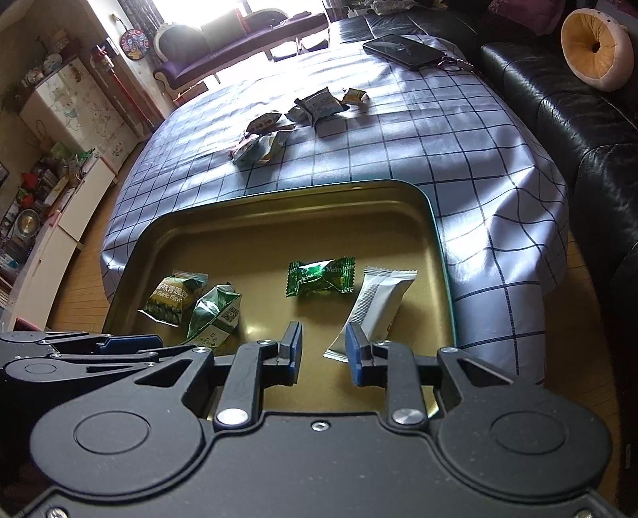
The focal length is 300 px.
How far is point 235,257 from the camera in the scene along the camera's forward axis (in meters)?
0.28

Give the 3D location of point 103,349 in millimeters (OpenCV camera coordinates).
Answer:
(-160, 65, 167)

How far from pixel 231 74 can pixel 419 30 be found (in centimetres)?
217.6

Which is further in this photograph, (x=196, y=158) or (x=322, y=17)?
(x=322, y=17)

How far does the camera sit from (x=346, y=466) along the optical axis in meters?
0.04

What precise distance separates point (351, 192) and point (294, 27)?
2.64 metres

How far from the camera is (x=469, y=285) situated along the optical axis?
0.627 ft

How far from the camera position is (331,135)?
345mm

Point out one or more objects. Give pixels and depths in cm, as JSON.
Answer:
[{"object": "white wrapper", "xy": [379, 303], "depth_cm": 19.7}]

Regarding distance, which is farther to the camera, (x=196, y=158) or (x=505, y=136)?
(x=196, y=158)

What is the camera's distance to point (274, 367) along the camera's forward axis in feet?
0.31

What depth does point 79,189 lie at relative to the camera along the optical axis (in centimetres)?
167.6

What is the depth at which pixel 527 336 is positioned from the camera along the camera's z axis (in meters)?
0.16

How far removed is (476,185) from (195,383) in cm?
28.2

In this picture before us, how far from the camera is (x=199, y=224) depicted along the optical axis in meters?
0.32

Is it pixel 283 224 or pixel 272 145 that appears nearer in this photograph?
pixel 283 224

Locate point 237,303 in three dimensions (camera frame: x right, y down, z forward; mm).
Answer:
(-68, 33, 228)

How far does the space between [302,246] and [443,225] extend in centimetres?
12.7
